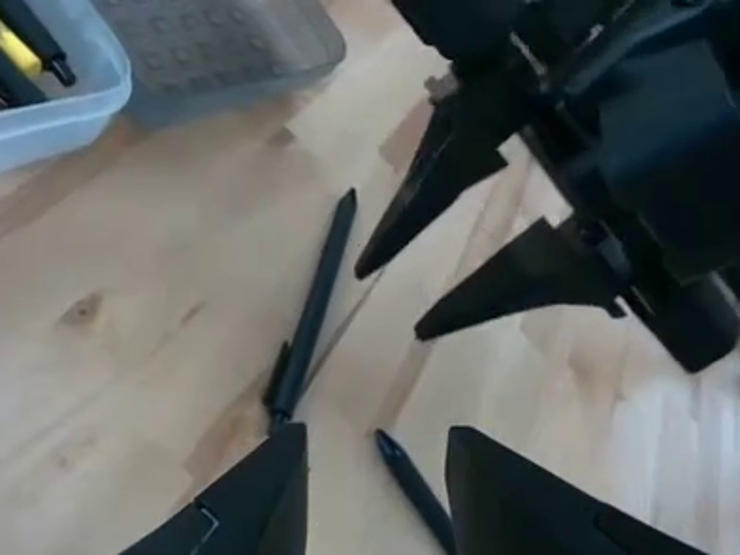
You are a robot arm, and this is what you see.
How far is the yellow marker located at <19, 53> from the fingertips, broken down into sideways, up-down and forward-back (mm)? Roughly is fine.
The fingertips need to go 117 millimetres left, 80 millimetres up and 138 millimetres forward.
